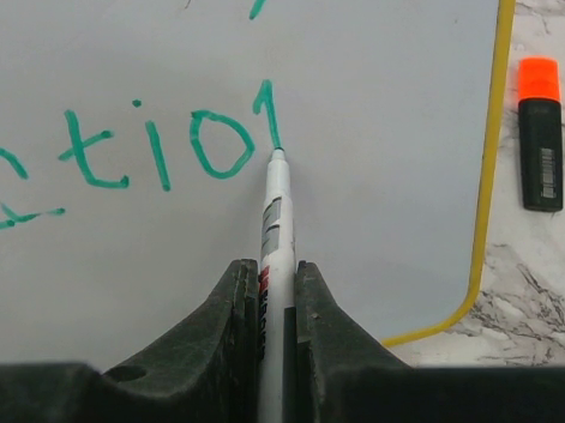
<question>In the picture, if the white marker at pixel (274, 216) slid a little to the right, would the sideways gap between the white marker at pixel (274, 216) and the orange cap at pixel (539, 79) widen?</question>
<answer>no</answer>
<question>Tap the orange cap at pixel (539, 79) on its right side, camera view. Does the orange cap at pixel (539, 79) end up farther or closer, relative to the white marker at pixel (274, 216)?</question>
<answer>closer</answer>
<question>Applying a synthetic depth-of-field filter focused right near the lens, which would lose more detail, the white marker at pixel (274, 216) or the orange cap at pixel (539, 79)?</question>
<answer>the orange cap</answer>
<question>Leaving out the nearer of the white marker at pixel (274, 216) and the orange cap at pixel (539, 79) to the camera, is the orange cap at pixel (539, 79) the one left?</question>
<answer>yes</answer>
